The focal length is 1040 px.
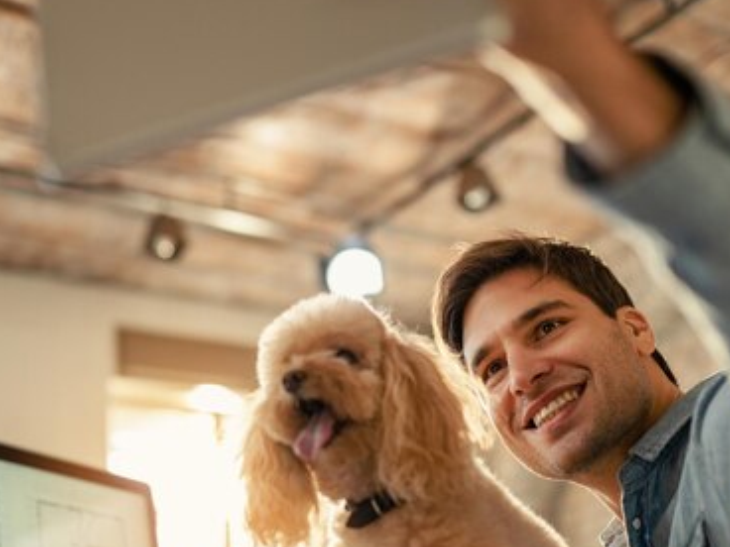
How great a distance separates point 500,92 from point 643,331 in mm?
2743

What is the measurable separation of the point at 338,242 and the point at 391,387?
129 inches

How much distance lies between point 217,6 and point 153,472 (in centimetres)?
505

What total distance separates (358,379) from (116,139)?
1.29 m

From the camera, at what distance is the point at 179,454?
548 centimetres

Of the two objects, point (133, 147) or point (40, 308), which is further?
point (40, 308)

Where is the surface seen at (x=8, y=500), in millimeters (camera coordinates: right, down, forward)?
(-557, 355, 1618)

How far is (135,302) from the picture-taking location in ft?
17.6

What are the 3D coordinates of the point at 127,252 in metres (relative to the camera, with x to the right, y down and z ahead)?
(-1.18, -0.10, 5.13)

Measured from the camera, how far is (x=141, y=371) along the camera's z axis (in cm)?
519

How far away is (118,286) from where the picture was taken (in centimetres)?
534

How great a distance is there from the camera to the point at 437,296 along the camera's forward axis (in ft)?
5.79

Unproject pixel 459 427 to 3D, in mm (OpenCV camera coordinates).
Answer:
(161, 263, 1779)

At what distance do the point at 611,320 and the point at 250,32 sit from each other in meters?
1.12

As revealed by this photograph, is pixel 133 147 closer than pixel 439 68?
Yes

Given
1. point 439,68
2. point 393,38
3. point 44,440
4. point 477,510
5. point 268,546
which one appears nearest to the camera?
point 393,38

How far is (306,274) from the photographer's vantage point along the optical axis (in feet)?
18.5

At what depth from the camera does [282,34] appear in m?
0.52

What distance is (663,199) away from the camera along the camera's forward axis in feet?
1.84

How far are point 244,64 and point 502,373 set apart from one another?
3.65 ft

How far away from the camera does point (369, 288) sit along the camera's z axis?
4.53m

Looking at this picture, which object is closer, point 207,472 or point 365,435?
point 365,435

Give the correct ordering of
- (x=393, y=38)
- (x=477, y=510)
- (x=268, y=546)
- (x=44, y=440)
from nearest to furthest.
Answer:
(x=393, y=38)
(x=477, y=510)
(x=268, y=546)
(x=44, y=440)
